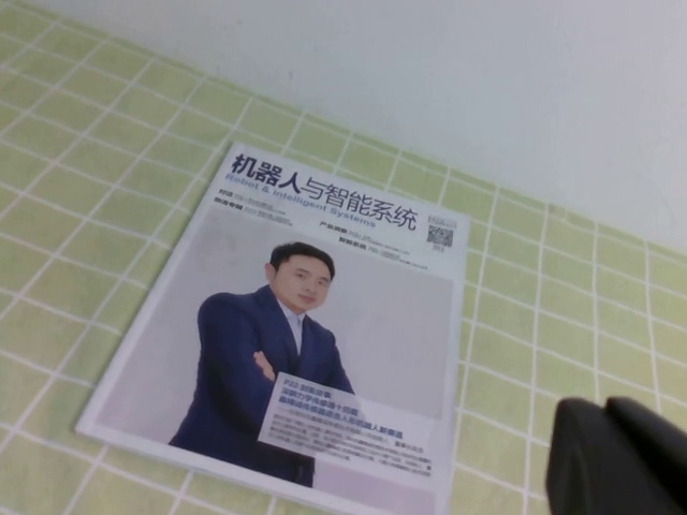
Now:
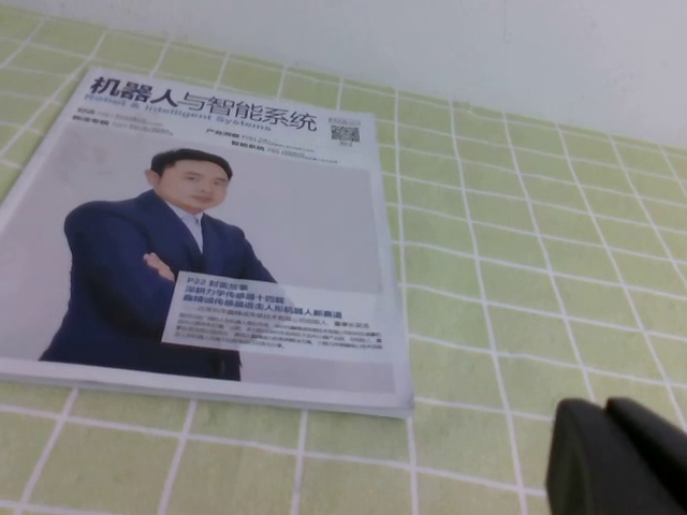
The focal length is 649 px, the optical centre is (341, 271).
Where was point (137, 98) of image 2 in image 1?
[268, 181]
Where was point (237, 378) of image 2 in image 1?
[310, 484]
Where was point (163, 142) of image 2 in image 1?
[283, 233]
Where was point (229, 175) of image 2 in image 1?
[331, 274]
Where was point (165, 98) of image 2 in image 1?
[291, 182]
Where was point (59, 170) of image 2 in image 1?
[199, 255]
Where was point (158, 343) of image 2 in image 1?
[255, 441]
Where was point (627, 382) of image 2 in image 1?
out of view
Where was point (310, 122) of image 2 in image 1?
[411, 220]
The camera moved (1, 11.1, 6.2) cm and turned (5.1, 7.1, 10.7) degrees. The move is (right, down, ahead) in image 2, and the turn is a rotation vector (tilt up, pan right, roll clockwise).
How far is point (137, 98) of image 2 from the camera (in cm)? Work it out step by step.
Match in image 1: (268, 181)
Lens distortion: small
With the camera's turn undone = (268, 181) rotated by (-5.1, -7.1, -10.7) degrees = (176, 261)
Parallax in y = 261 − 98 = 163 px
Pixels from centre = 261 − 271 = -10 px
Depth = (focal length × move down − pixels from centre × move ahead) ÷ parallax = (649 × 11.1 − (-10) × 6.2) ÷ 163 = (7203.9 − (-62)) ÷ 163 = 7265.9 ÷ 163 = 44.6 cm
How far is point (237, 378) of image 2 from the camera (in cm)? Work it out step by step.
Match in image 1: (310, 484)
Lens distortion: small
With the camera's turn undone = (310, 484) rotated by (-5.1, -7.1, -10.7) degrees = (274, 562)
Parallax in y = 562 − 378 = 184 px
Pixels from centre = 562 − 271 = 291 px
Depth = (focal length × move down − pixels from centre × move ahead) ÷ parallax = (649 × 11.1 − 291 × 6.2) ÷ 184 = (7203.9 − 1804.2) ÷ 184 = 5399.7 ÷ 184 = 29.3 cm
